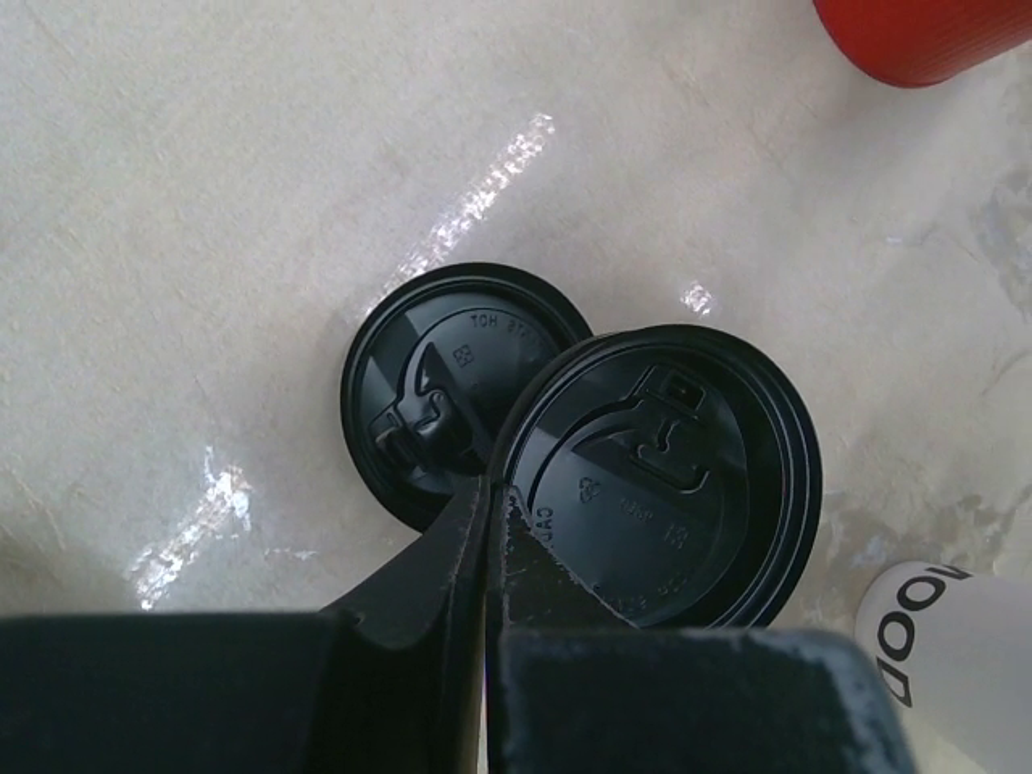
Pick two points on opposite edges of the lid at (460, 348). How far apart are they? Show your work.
Actual span: about 8.4 cm
Endpoints: (361, 476), (522, 271)
Span in pixels = sqrt((522 - 361)^2 + (476 - 271)^2) = 261 px
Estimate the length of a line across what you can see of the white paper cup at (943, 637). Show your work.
Actual span: about 6.4 cm
Endpoints: (943, 566), (943, 734)
Span in pixels = 734 - 566 = 168 px
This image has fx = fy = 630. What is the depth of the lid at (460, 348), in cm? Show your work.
Distance from the camera = focal length * actual span / span in pixels = 630 * 8.4 / 261 = 20.3 cm
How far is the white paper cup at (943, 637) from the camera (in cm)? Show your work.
Distance from the camera = focal length * actual span / span in pixels = 630 * 6.4 / 168 = 24.0 cm
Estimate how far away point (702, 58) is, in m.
0.244
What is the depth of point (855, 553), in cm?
27.8
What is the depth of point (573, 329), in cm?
21.3
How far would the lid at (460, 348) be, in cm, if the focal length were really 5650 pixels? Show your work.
Distance from the camera = focal length * actual span / span in pixels = 5650 * 8.4 / 261 = 181.8 cm
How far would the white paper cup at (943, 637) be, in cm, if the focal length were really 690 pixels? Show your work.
Distance from the camera = focal length * actual span / span in pixels = 690 * 6.4 / 168 = 26.3 cm
